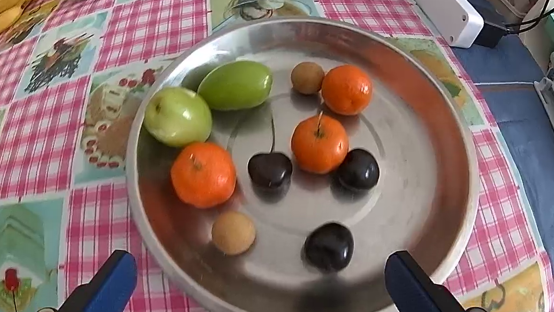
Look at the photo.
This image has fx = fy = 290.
Q1. How wide is the small tan fruit seen at x=232, y=229 from the gripper's point of view? Use a full sentence.
A1. The small tan fruit seen at x=232, y=229 is approximately 2.5 cm in width.

Q2. The dark cherry seen at x=328, y=249 or the big metal bowl, which one's closer? Use a full sentence.
A2. Of the big metal bowl and the dark cherry seen at x=328, y=249, the one in front from the camera's view is the dark cherry.

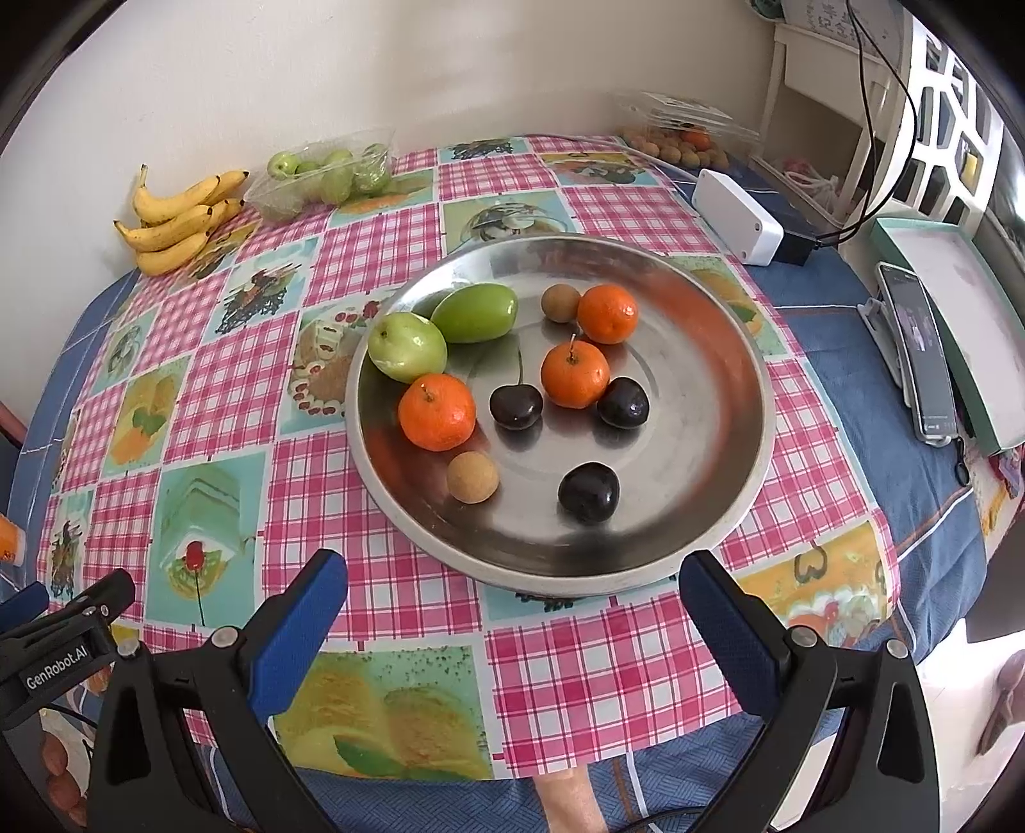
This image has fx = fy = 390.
Q3. How wide is the dark plum seen at x=514, y=406 from the gripper's point of view? Use a full sentence.
A3. The dark plum seen at x=514, y=406 is approximately 2.7 cm in width.

